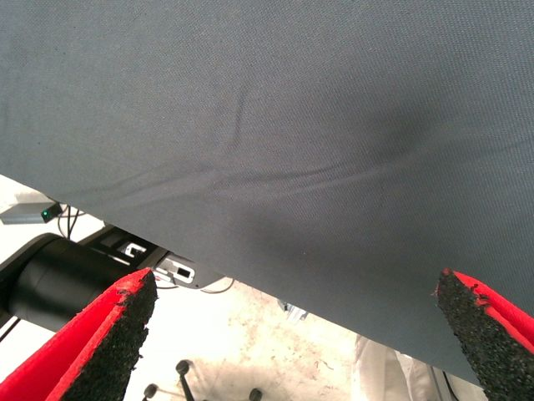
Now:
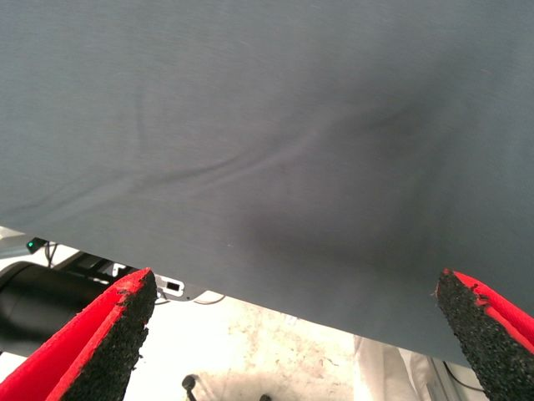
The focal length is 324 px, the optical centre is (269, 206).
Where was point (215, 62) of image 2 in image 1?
[334, 65]
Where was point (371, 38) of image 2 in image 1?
[509, 59]
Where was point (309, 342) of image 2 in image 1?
[308, 342]
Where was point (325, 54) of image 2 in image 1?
[454, 72]
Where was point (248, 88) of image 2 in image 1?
[362, 96]
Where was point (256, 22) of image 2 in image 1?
[388, 29]
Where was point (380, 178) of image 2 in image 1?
[479, 205]
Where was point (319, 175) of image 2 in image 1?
[416, 195]
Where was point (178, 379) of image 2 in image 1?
[173, 363]
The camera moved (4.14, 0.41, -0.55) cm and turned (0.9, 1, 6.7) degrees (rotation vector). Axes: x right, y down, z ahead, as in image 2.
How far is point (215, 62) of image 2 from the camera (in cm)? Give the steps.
Match in image 1: (334, 65)
Lens distortion: small
Corrected for the turn = (334, 65) rotated by (-0.9, -1, -6.7) degrees = (311, 65)
Shift in x = 311 - 215 = 96 px
Pixels from centre = 311 - 269 = 42 px
Depth = (focal length * move right - pixels from centre * move ahead) / shift = (324 * 4.14 - 42 * (-0.55)) / 96 = (1341.36 - (-23.1)) / 96 = 1364.46 / 96 = 14.2 cm
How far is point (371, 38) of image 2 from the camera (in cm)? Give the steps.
Match in image 1: (509, 59)
Lens distortion: small
Corrected for the turn = (509, 59) rotated by (-0.9, -1, -6.7) degrees = (481, 41)
Shift in x = 481 - 371 = 110 px
Pixels from centre = 481 - 269 = 212 px
Depth = (focal length * move right - pixels from centre * move ahead) / shift = (324 * 4.14 - 212 * (-0.55)) / 110 = (1341.36 - (-116.6)) / 110 = 1457.96 / 110 = 13.3 cm
